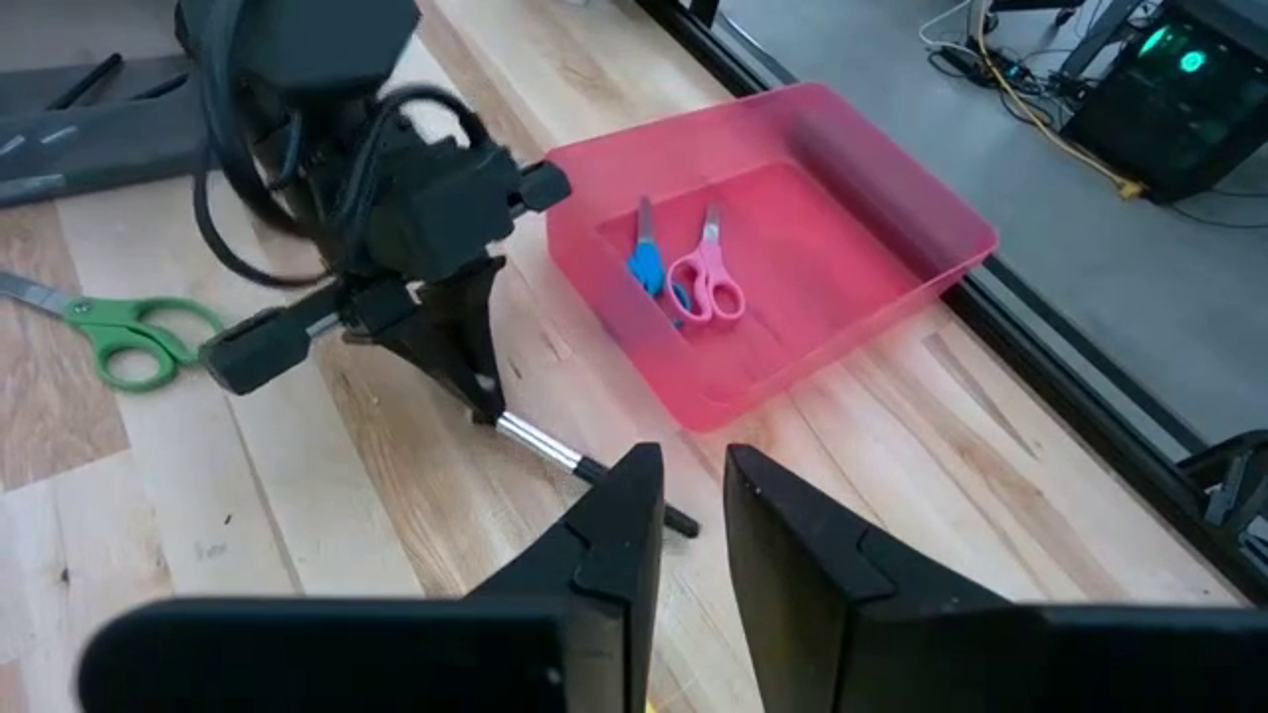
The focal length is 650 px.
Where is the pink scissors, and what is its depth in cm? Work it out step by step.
Location: (698, 270)
Edges: (667, 279), (722, 262)
Size in pixels = sqrt((722 - 667)^2 + (279 - 262)^2) = 58 px
Actual size: about 3.9 cm
Distance = focal length * actual size / size in pixels = 650 * 3.9 / 58 = 43.7 cm
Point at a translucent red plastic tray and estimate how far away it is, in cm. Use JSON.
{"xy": [852, 236], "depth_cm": 49.6}
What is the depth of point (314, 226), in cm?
26.7
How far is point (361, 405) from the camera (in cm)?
34.0
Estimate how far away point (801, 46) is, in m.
2.531
